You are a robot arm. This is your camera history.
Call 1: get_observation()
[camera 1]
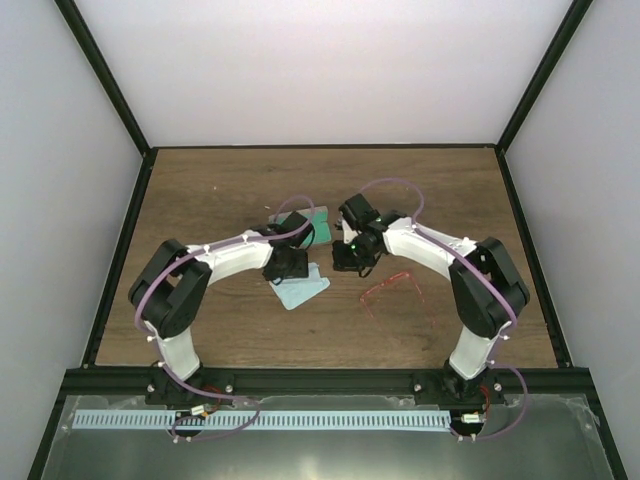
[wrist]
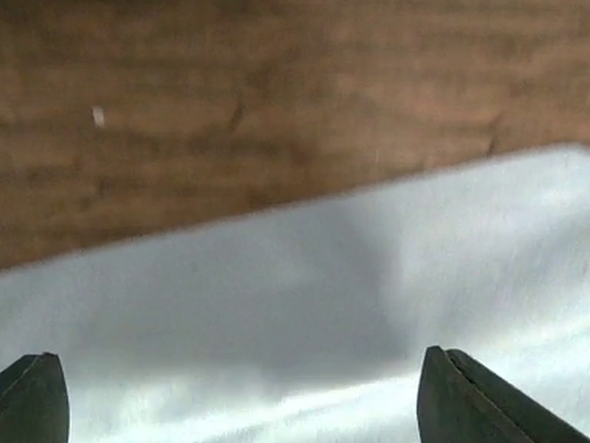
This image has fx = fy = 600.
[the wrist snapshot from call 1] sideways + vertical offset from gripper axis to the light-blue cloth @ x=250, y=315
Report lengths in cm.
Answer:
0.1 centimetres to the right and 0.4 centimetres up
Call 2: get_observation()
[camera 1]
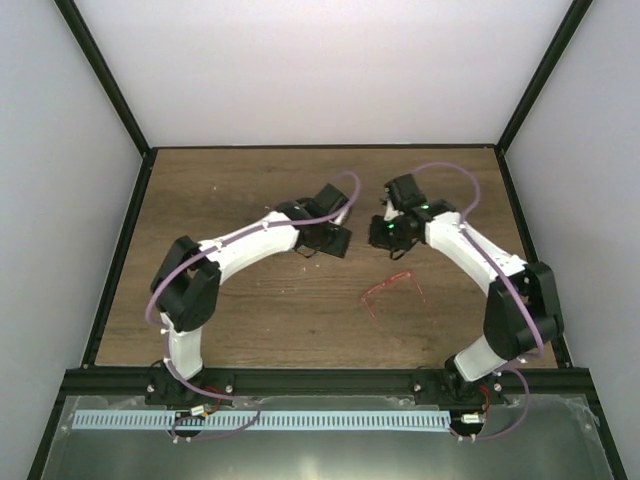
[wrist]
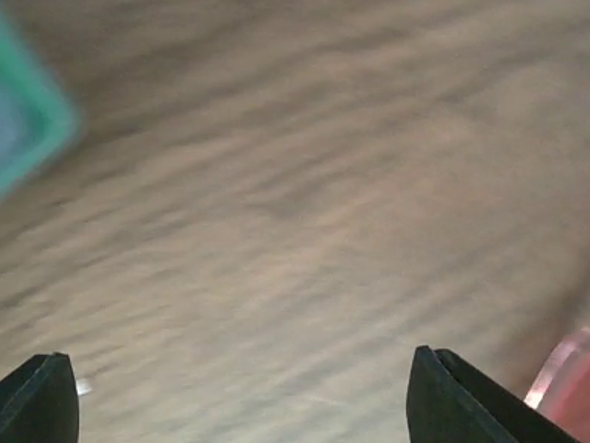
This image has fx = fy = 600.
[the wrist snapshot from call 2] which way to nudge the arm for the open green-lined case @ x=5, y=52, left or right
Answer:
left
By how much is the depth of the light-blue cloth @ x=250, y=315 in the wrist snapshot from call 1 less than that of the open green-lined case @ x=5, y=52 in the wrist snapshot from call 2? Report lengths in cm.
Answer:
5.9 centimetres
